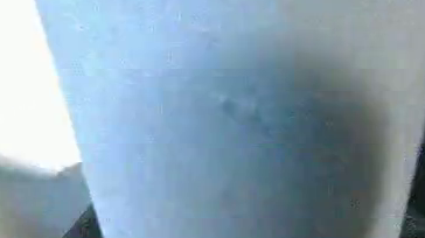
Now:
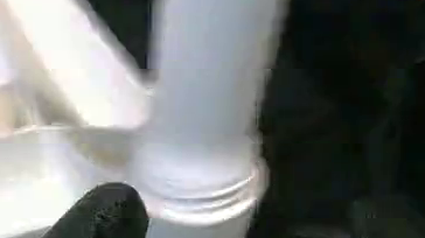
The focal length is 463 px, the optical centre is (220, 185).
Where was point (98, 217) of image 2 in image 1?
on the gripper
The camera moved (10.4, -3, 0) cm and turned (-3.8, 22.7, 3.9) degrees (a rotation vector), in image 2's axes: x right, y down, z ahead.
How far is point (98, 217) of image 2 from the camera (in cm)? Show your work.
Match in image 1: it moves with the camera, so can't triangulate
Depth ~ 8.4 cm
